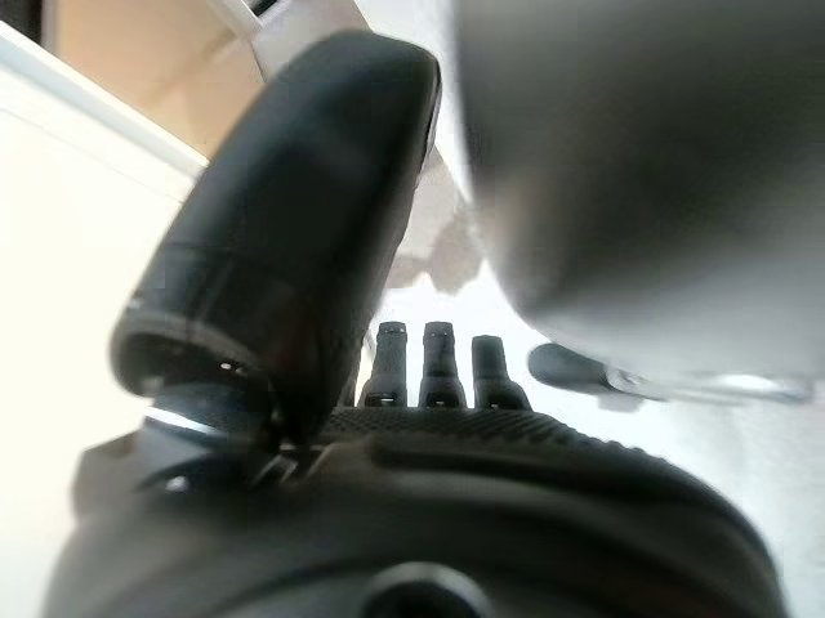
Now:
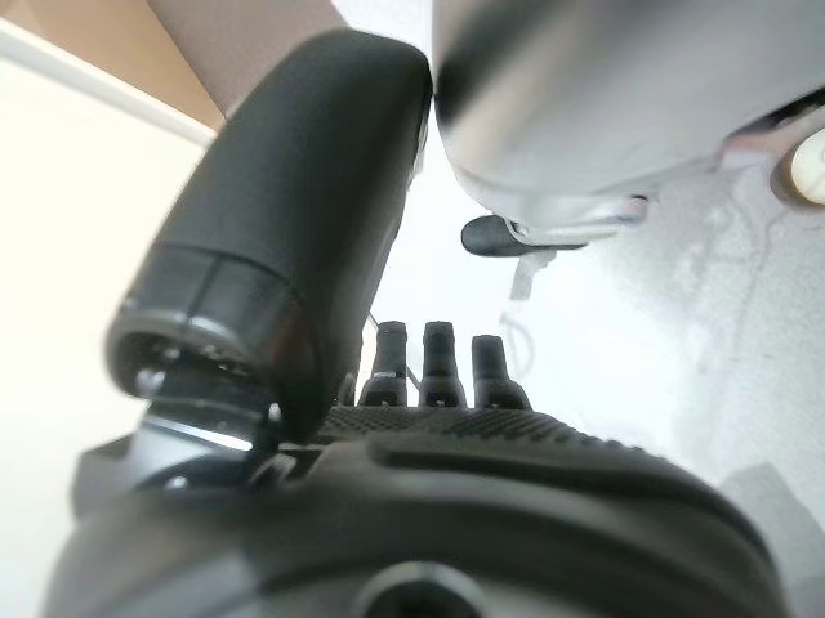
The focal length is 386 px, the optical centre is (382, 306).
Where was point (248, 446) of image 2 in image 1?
moved
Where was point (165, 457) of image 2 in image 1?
moved
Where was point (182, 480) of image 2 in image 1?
moved
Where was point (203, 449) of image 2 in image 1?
moved
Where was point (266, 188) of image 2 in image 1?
moved
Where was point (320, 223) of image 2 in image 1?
on the gripper
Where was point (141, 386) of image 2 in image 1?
on the gripper
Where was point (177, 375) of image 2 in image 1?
on the gripper
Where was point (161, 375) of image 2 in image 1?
on the gripper
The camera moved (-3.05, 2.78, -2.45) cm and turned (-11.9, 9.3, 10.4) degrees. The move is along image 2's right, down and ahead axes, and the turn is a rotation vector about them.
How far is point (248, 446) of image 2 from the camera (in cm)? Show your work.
Match in image 1: it moved, so can't triangulate
Estimated depth ≈ 5.5 cm
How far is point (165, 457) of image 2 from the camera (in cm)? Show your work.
Match in image 1: it moved, so can't triangulate
Estimated depth ≈ 5.5 cm
